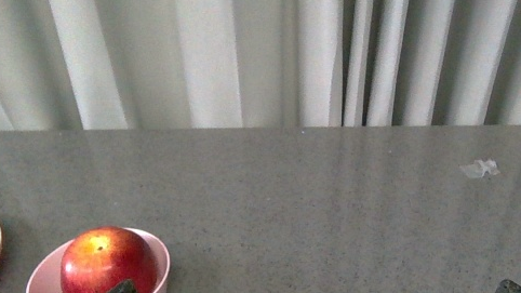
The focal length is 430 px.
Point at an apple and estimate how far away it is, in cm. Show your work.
Location: (105, 255)
Edges: (61, 273), (155, 259)
Span in the image = sqrt((155 - 61)^2 + (273 - 259)^2) = 95 px
Real span: about 7.4 cm
Depth = focal length * real span / span in the image = 430 * 7.4 / 95 = 33.5 cm
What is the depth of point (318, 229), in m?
0.493
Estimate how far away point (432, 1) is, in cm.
60.3
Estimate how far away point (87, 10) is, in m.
0.606
